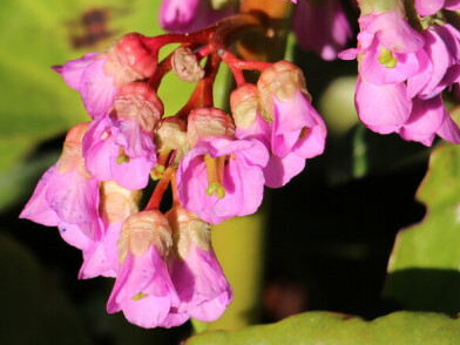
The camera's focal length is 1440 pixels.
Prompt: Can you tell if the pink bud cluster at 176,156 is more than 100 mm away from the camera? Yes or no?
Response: Yes

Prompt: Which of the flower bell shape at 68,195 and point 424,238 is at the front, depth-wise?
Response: The flower bell shape at 68,195

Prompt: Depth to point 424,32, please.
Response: 246 mm

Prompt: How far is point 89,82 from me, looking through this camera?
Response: 249 mm

